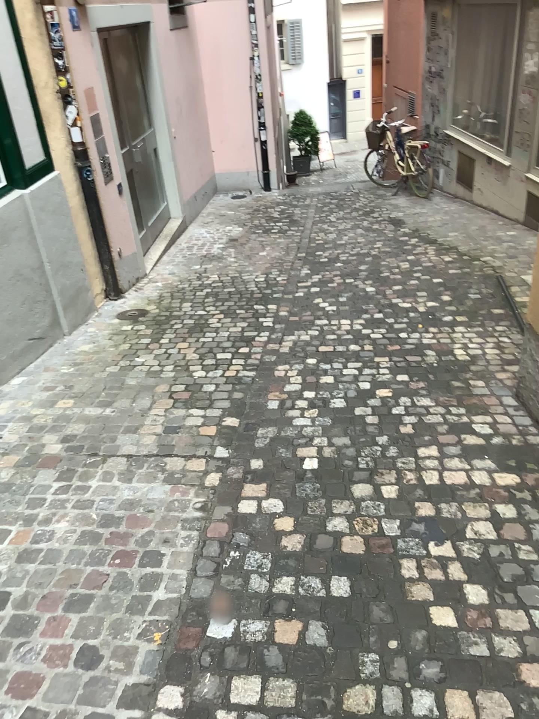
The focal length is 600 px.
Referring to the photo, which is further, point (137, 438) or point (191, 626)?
point (137, 438)

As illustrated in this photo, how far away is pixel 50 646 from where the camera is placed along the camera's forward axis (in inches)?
73.7

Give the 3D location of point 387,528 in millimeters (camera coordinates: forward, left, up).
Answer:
(2291, -455, -673)

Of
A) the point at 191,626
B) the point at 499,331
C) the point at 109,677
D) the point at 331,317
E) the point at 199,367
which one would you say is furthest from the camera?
the point at 331,317

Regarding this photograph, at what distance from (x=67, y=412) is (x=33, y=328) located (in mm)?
973

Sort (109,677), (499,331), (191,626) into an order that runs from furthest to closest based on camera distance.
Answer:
(499,331), (191,626), (109,677)

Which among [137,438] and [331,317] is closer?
[137,438]

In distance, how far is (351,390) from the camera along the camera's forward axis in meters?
3.37

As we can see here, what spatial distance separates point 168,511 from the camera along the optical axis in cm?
246

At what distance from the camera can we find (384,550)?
2.18 meters

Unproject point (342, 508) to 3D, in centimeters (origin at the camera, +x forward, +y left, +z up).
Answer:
(242, -30, -63)

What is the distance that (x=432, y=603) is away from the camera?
76.6 inches

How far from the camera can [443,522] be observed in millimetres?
2293

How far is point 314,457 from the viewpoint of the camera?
2.78m

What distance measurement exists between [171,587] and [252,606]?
0.30 meters

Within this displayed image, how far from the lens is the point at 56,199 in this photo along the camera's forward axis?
168 inches

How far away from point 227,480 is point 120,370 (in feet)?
4.58

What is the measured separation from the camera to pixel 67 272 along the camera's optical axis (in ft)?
14.5

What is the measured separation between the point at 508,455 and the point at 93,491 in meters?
1.83

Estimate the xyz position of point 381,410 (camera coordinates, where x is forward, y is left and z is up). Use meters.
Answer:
(3.14, -0.59, -0.31)

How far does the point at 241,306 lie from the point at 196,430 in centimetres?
192

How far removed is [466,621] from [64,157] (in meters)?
4.02

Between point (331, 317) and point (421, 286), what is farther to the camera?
point (421, 286)
